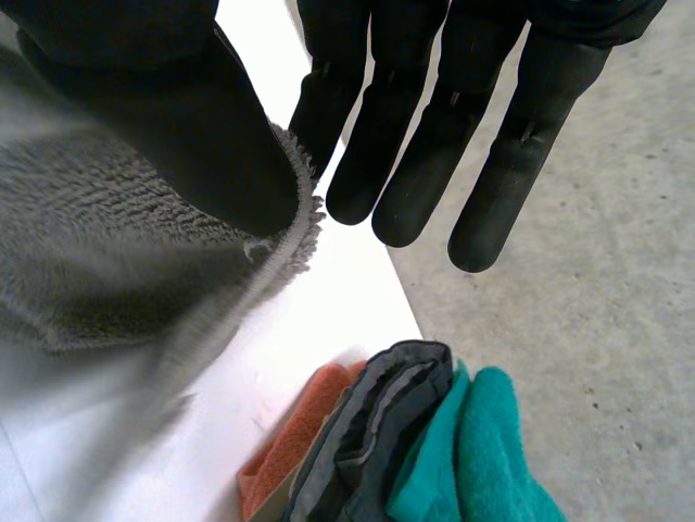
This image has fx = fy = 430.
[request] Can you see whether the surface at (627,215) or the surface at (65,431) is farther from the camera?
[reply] The surface at (627,215)
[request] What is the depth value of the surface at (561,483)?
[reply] 648 mm
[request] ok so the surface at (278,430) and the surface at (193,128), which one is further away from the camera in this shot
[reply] The surface at (278,430)
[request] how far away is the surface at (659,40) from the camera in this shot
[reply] 487 mm
